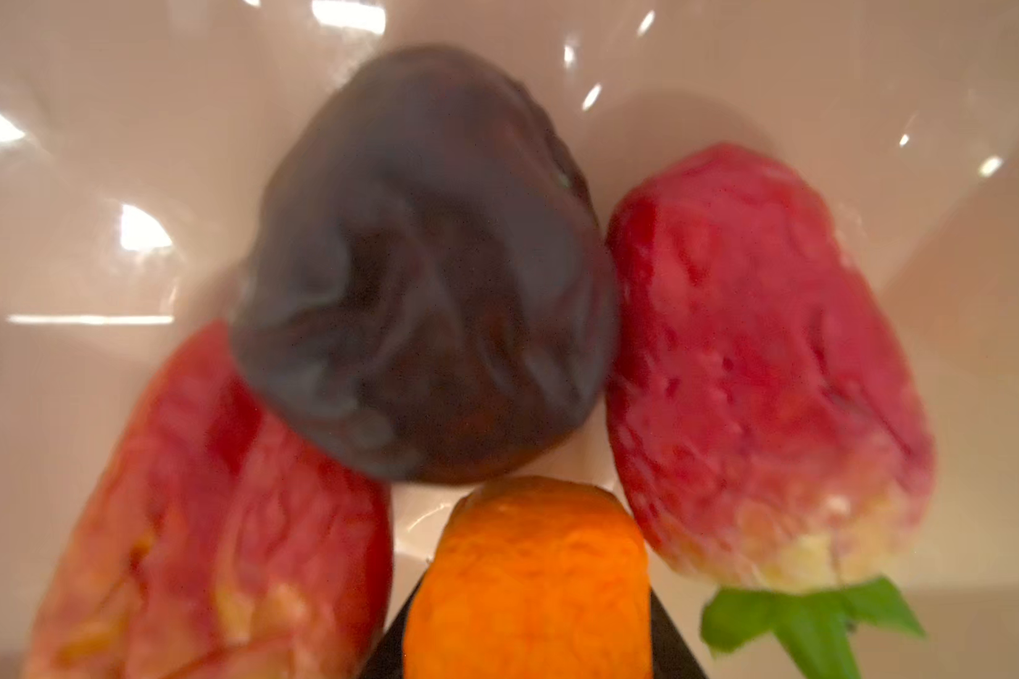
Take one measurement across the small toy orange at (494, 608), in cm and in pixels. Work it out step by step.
Physical span ≈ 3.6 cm
Opposite edges: (411, 608), (650, 608)
Span in pixels = 650 − 411 = 239 px
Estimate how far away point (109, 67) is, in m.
0.069
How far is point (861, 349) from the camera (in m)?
0.061
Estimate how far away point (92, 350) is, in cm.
8.5
